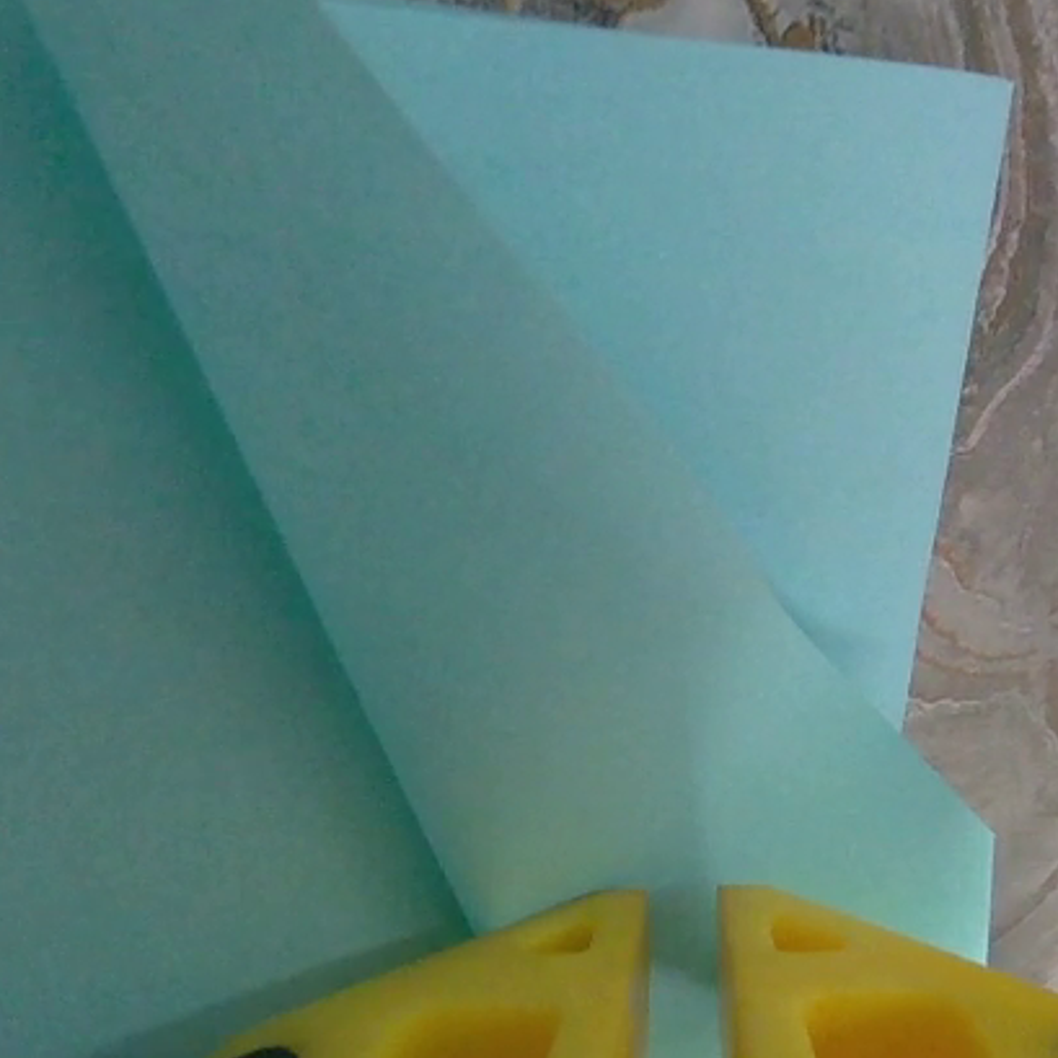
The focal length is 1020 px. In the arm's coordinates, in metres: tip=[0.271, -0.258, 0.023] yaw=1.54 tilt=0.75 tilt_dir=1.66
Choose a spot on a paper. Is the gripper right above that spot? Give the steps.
Paper: at (593, 694)
Where the gripper would land: (676, 942)
Error right in the image: about -0.009 m
Error up in the image: about 0.029 m
Image right, in the arm's axes = (cos(yaw), sin(yaw)) = (cos(1.54), sin(1.54)) = (0.031, 1.000)
Image up, in the arm's axes = (-sin(yaw), cos(yaw)) = (-1.000, 0.031)
Move = error right * image right + error up * image up = -0.009 * (0.031, 1.000) + 0.029 * (-1.000, 0.031) = (-0.029, -0.008) m
Target = tip + move = (0.271, -0.258) + (-0.029, -0.008) = (0.242, -0.266) m
Length of the move = sqrt((-0.029)^2 + (-0.008)^2) = 0.030 m
Lined up (within 0.02 m)? 0.030 >= 0.02, so no
